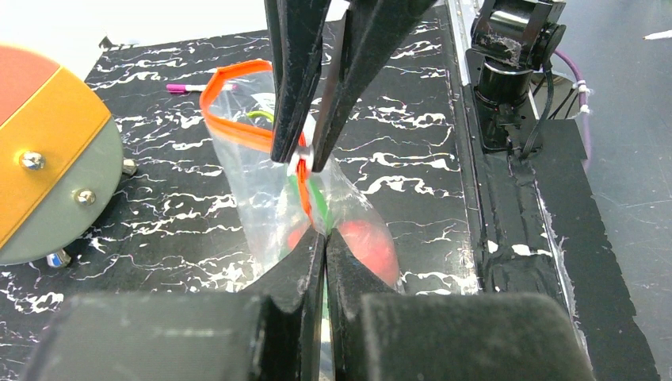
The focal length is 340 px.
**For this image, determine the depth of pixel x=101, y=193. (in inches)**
18.0 in.

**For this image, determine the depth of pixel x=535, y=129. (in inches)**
16.3 in.

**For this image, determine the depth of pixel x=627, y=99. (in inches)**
16.9 in.

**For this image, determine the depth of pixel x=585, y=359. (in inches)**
1.2 in.

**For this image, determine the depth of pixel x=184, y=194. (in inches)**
18.9 in.

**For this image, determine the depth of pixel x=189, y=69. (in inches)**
25.3 in.

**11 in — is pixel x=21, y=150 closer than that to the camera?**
No.

